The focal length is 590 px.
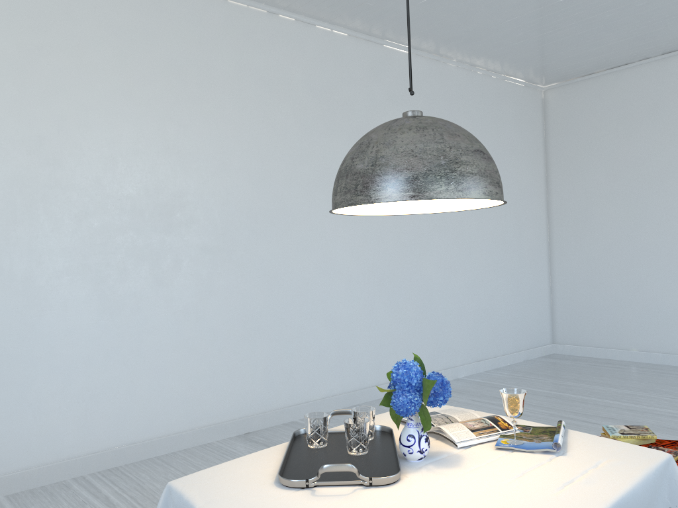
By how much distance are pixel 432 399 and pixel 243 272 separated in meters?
3.19

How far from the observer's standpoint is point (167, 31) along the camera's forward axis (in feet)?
15.0

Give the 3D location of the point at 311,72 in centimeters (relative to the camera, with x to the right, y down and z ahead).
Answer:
(-26, -179, 547)

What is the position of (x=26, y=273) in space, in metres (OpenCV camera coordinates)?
(-2.07, 0.06, 3.89)

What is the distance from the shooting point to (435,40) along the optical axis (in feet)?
20.1

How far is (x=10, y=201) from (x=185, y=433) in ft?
6.90

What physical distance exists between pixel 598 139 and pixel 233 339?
5.46 m

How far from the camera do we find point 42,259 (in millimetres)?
3951

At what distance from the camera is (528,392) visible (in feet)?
19.4

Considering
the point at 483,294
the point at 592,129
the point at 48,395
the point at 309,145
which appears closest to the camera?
the point at 48,395

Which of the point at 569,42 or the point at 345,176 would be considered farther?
the point at 569,42

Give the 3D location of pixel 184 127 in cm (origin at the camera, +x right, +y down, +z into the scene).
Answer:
(-122, -108, 464)

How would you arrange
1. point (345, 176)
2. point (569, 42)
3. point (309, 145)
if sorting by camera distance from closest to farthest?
point (345, 176) → point (309, 145) → point (569, 42)

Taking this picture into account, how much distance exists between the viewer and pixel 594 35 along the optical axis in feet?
20.3

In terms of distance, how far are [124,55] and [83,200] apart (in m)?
1.13

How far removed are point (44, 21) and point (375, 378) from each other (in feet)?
13.6

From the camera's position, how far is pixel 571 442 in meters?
2.17

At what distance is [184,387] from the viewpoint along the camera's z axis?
459 centimetres

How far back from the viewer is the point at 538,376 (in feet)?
21.8

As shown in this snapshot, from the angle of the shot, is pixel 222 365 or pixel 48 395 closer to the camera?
pixel 48 395

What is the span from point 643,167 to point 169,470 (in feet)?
20.8

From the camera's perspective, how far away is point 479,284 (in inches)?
278

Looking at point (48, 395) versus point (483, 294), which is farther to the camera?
point (483, 294)
